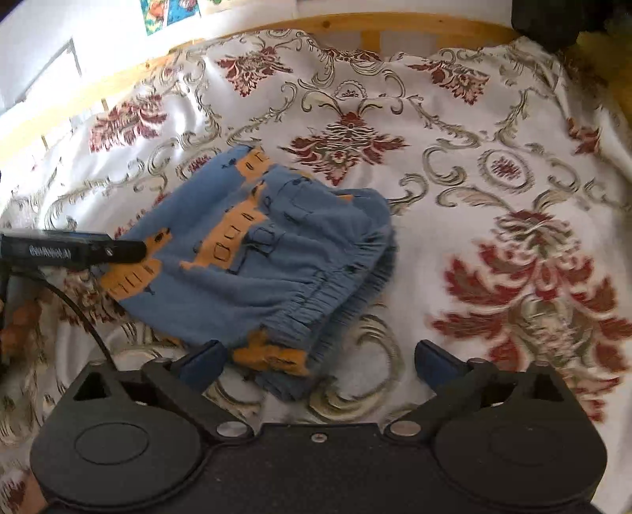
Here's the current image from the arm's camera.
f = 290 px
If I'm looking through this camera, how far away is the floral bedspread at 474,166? about 27.1 centimeters
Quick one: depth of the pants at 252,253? about 18.6 centimeters
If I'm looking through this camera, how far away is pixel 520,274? about 16.8 centimeters
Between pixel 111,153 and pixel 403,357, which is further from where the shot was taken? pixel 111,153
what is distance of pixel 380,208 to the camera about 20.6 centimeters
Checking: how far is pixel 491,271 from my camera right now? about 17.5 centimeters
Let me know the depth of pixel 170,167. about 35.4 centimeters
